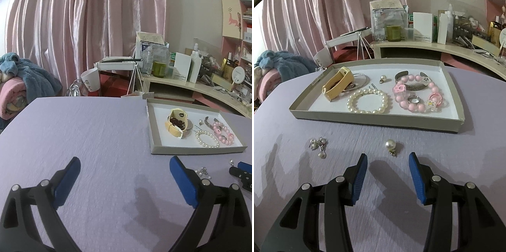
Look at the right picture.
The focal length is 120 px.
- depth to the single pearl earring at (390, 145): 13.4 cm
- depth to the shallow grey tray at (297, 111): 18.2 cm
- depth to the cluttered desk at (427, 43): 49.1 cm
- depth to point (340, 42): 49.4 cm
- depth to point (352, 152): 14.3 cm
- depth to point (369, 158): 13.6 cm
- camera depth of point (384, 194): 10.7 cm
